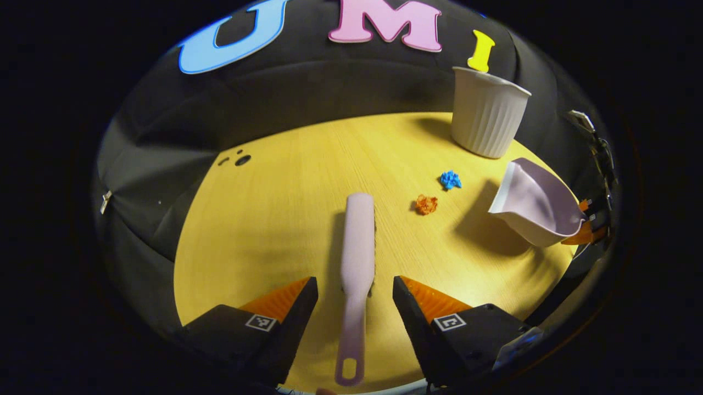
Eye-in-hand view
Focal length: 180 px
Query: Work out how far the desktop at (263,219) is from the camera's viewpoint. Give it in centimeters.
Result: 28.4 cm
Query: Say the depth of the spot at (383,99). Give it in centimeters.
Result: 48.0 cm
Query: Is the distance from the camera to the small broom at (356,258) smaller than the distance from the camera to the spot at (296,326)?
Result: no
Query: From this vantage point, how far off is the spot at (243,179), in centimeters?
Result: 36.6 cm
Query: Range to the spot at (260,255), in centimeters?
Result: 23.8 cm
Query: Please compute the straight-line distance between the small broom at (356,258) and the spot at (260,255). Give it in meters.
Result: 0.166 m
